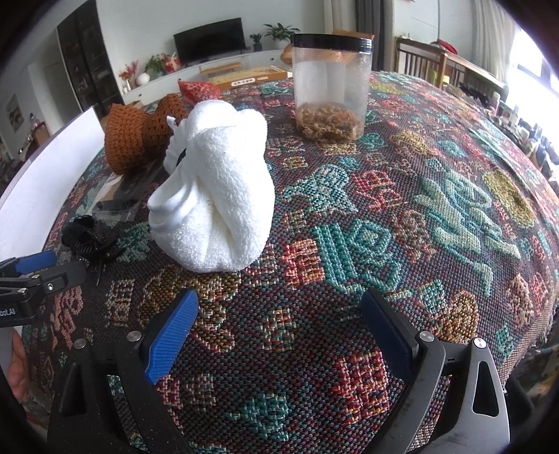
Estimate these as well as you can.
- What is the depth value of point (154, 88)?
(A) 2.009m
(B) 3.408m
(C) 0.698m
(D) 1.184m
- A
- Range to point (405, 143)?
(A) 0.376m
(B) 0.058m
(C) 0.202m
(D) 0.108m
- C
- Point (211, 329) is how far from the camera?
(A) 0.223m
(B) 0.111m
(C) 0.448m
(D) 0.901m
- B
